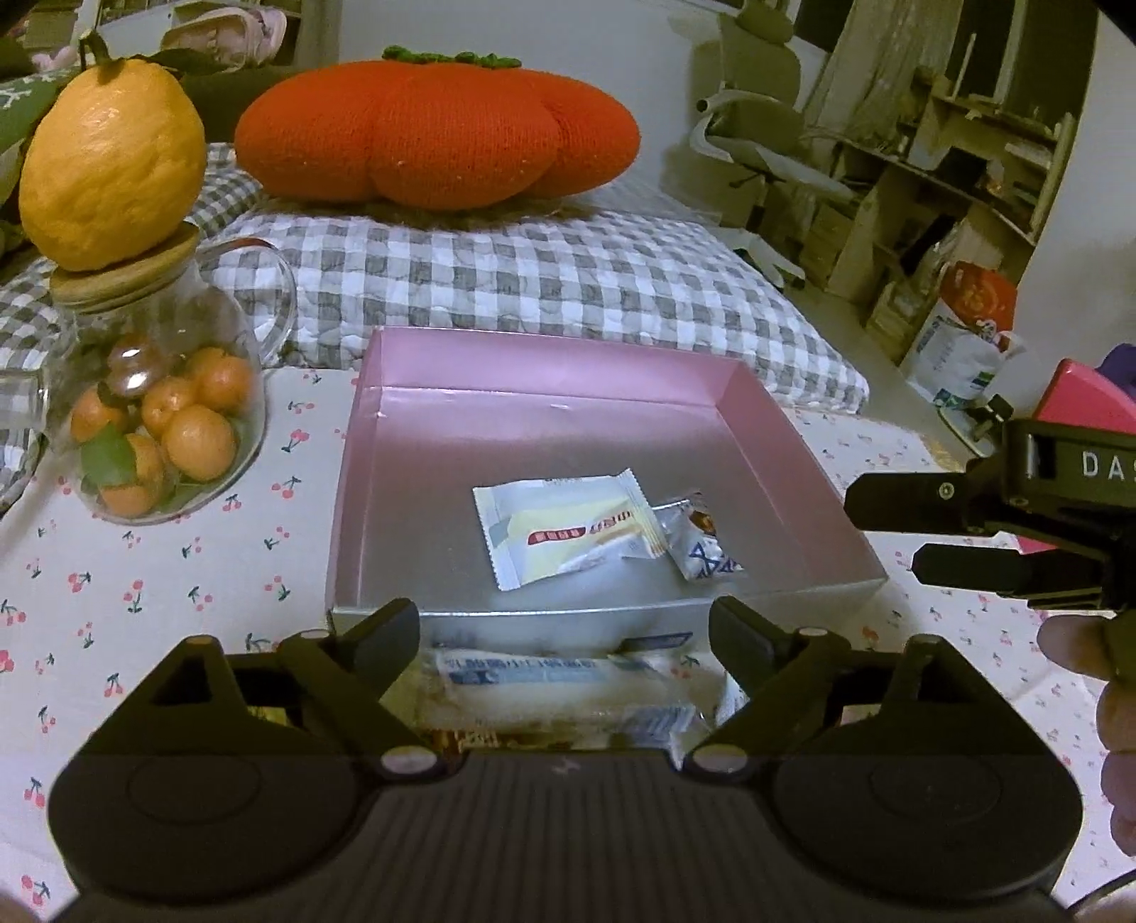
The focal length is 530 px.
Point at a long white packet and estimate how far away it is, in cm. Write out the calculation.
Pixel: (542, 530)
Endpoints: (486, 540), (649, 504)
Apparent span = sqrt((649 - 486)**2 + (540 - 504)**2) = 167 px
Real span ~ 8.2 cm
Distance from the camera = focal length * real span / apparent span = 530 * 8.2 / 167 = 26.0 cm
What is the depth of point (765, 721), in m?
0.066
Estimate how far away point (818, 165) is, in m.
1.812
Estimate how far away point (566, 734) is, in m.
0.159
